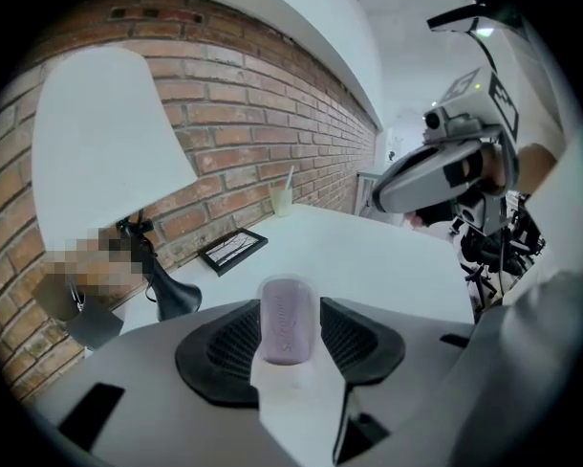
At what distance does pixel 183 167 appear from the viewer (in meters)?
0.126

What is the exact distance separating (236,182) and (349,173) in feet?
3.782

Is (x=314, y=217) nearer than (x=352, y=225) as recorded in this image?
No

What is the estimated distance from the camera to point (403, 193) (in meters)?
0.095

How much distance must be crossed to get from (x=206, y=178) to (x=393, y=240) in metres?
0.505

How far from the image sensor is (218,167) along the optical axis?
0.318 metres

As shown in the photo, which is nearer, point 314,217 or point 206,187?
point 206,187

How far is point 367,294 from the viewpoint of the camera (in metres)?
0.226

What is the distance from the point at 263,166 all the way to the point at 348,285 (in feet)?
1.342

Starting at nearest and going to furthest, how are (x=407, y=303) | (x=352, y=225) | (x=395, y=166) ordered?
(x=395, y=166) < (x=407, y=303) < (x=352, y=225)

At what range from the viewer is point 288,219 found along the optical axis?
48.1 centimetres

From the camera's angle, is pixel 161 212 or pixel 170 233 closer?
pixel 161 212

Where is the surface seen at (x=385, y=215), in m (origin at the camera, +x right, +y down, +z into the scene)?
(1.569, -0.295, 2.152)

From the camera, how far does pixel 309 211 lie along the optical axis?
0.533 m

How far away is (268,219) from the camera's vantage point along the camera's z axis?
489mm

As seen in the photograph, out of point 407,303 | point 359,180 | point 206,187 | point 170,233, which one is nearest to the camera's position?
point 407,303

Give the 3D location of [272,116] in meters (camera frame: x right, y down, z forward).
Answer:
(-0.061, -0.383, 0.393)

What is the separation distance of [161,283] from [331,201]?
38.92 inches

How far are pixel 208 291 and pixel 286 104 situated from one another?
0.618 metres

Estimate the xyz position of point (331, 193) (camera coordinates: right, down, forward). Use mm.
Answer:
(270, -271, 946)

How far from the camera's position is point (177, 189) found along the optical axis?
108 mm

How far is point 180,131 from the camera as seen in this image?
21.8 cm

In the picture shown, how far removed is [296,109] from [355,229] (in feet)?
1.672
